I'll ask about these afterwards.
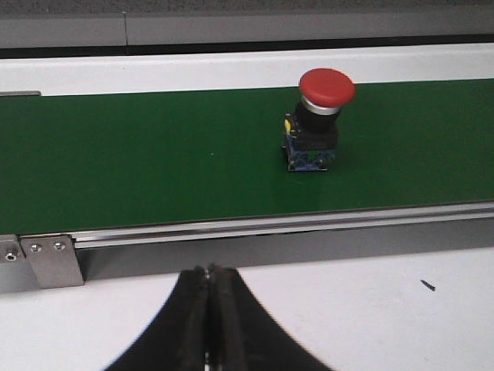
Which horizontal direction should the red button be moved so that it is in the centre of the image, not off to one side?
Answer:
Left
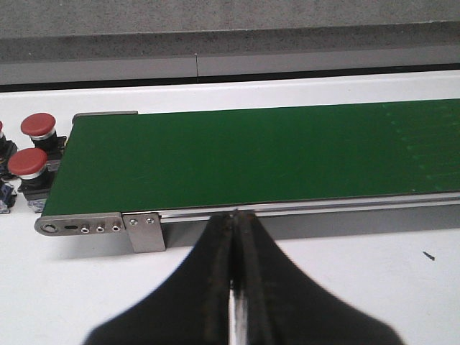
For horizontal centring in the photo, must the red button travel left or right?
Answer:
Right
